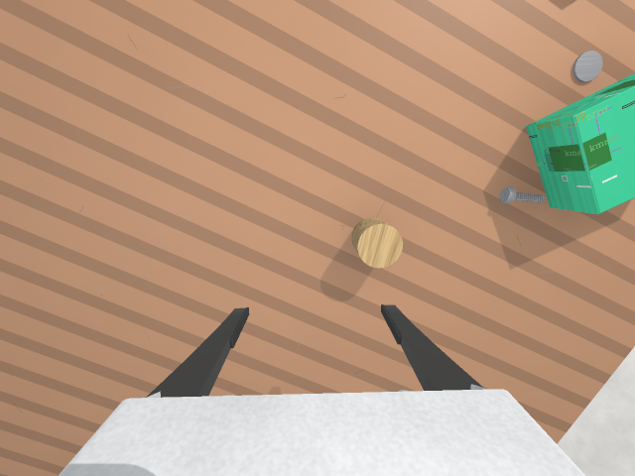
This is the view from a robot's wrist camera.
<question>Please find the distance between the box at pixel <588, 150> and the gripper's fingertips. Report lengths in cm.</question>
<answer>18.2</answer>
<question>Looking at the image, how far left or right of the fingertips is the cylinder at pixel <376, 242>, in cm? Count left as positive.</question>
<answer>-4.0</answer>
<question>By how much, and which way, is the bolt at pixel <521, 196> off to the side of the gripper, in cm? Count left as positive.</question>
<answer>-14.5</answer>
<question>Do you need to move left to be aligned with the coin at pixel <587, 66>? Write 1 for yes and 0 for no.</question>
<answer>0</answer>
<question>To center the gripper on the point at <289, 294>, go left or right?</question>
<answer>left</answer>
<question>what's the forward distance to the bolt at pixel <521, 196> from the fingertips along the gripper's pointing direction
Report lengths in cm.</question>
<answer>6.6</answer>
